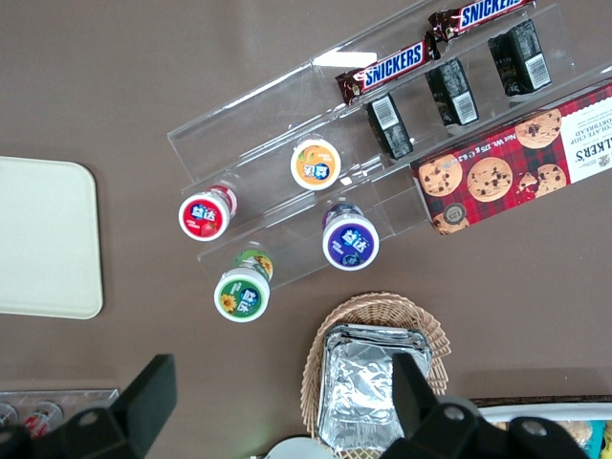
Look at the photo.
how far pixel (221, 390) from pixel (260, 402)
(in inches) 2.8
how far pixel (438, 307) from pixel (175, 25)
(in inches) 22.6
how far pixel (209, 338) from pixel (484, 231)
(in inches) 18.7
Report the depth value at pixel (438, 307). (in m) 0.624
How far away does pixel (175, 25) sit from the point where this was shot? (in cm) 52.0
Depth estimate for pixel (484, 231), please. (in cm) 59.0
